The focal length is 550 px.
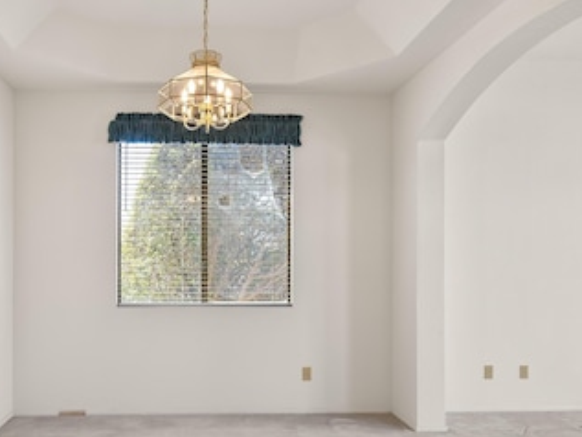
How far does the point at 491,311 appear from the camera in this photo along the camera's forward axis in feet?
16.4

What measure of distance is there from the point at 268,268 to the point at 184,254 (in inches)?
28.7

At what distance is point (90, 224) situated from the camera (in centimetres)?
443

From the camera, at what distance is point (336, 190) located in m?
4.86

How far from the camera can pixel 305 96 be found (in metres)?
4.86

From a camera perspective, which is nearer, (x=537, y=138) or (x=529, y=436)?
(x=529, y=436)

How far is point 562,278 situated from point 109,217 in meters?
3.93

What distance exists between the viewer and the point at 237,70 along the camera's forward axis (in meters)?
4.38

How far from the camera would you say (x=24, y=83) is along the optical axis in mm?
4243

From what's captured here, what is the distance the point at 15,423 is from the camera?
3945mm

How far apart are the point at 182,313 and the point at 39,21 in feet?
7.95

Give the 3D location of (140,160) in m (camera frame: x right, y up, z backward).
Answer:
(-1.29, 0.48, -4.59)

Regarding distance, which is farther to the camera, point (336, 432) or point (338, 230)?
point (338, 230)

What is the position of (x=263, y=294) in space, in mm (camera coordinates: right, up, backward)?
(-251, -656, -4672)

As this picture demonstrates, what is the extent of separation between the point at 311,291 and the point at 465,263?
136 cm

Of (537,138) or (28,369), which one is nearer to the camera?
(28,369)

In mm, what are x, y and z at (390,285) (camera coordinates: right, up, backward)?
(819, -589, -4864)

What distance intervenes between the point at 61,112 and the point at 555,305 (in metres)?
4.53

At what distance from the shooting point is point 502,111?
5170 mm

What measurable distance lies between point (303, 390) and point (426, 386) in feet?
3.26

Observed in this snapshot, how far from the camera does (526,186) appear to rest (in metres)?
5.16
